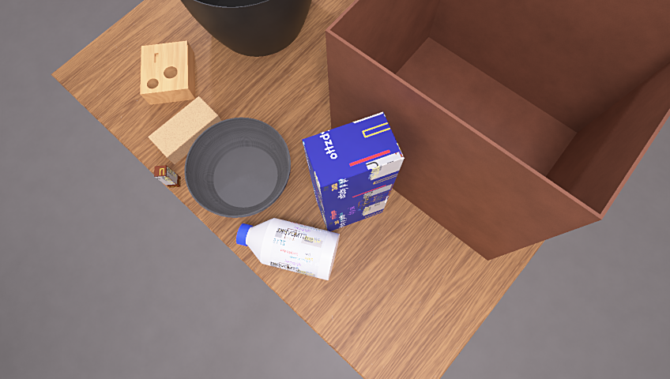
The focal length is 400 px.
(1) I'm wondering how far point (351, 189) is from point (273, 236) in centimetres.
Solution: 15.3
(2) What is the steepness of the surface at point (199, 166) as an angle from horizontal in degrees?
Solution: 61
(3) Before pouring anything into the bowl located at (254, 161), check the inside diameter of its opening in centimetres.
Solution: 14.7
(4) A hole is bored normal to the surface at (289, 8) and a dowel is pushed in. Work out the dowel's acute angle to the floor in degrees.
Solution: 6
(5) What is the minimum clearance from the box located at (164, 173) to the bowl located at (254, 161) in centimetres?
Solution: 2.7
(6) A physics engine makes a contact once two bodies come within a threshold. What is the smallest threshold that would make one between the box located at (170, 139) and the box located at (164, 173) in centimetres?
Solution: 2.2
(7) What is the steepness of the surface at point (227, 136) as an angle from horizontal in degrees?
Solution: 59
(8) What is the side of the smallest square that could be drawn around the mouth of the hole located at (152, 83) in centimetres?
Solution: 1.9
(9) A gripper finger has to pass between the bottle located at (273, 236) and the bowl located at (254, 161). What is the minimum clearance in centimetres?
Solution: 0.8
